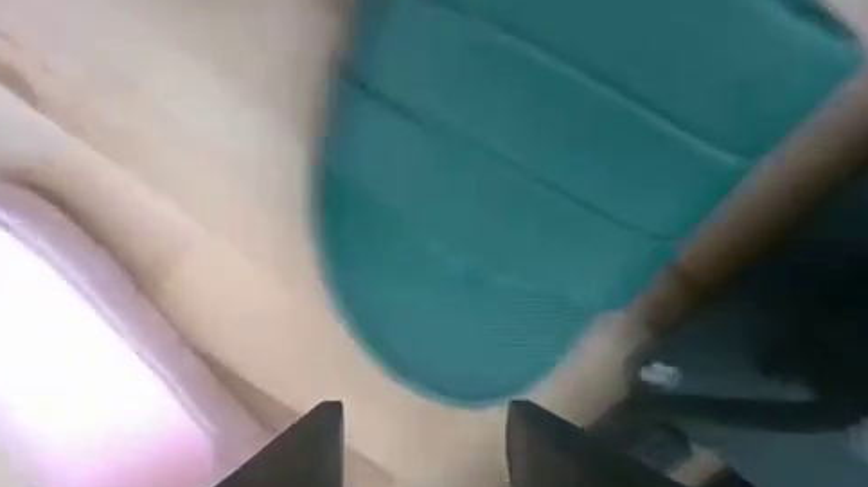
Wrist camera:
If someone wants to set a spoon beside the pink slide at pixel <44, 369> on the same side as the gripper, which side, left or right, in the camera's view should they use?
[A] left
[B] right
[B] right

To push the pink slide at pixel <44, 369> away from the green slide at pixel <563, 207>, which side of the pink slide at pixel <44, 369> does my hand go on, left or right, from the camera's view?
[A] left
[B] right
[B] right

